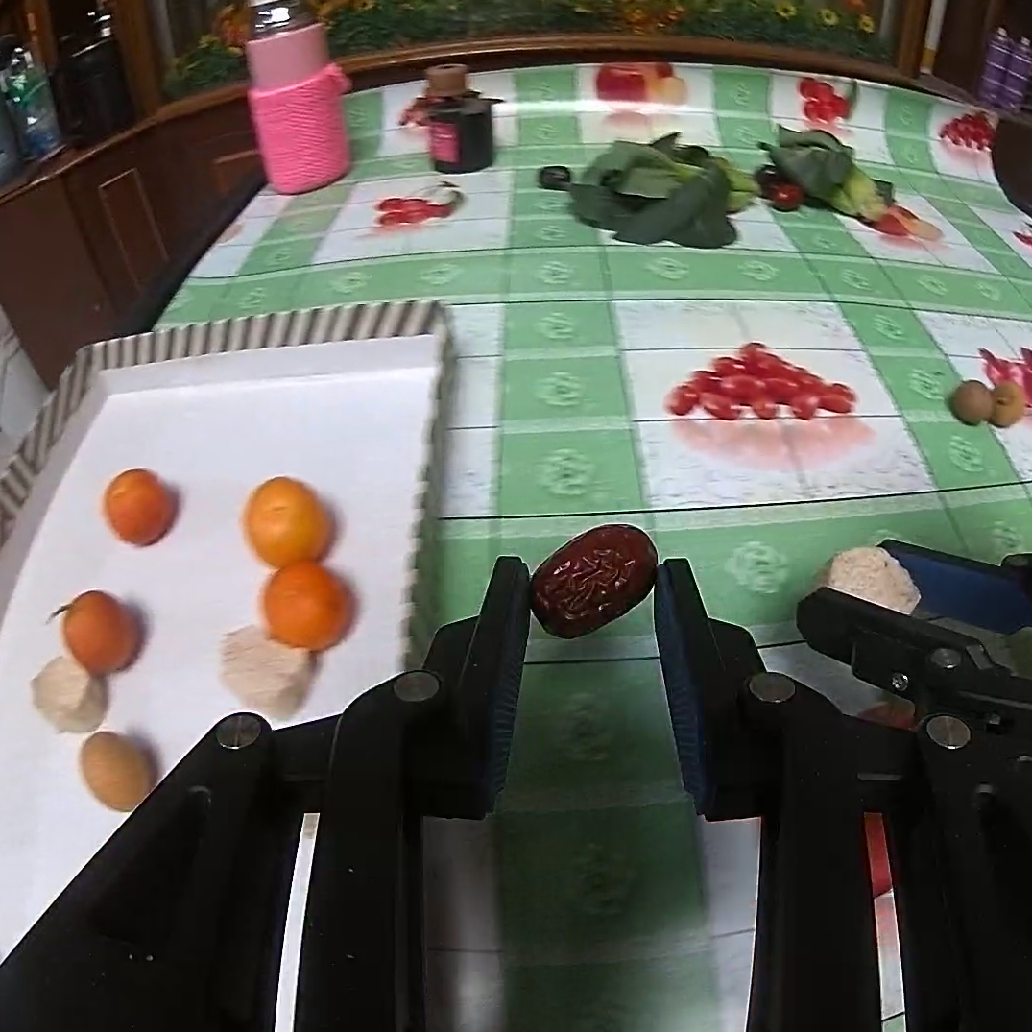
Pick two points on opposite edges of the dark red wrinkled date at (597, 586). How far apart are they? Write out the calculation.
Real span ≈ 1.9 cm
Endpoints: (571, 540), (616, 619)
Span in pixels = √((616 − 571)² + (619 − 540)²) = 91 px
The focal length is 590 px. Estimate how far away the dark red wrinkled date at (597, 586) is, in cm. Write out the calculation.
Distance = focal length × real span ÷ span in pixels = 590 × 1.9 ÷ 91 = 12.3 cm
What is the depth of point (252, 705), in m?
0.15
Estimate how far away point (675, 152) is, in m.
0.41
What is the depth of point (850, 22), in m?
1.06
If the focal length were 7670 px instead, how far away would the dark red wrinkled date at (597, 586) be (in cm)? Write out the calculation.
Distance = focal length × real span ÷ span in pixels = 7670 × 1.9 ÷ 91 = 160.1 cm
